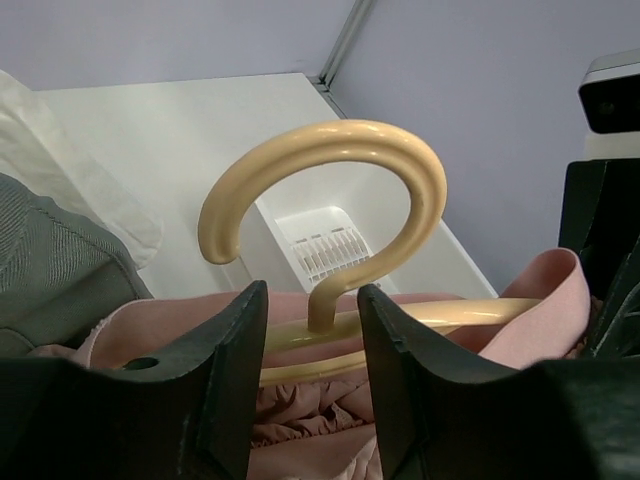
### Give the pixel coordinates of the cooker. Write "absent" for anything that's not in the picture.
absent

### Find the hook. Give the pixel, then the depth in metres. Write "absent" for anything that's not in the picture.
(350, 141), 0.10m

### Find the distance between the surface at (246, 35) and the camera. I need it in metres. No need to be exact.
The range from the camera to the surface at (246, 35) is 0.78m.

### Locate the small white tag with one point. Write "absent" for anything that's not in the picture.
absent

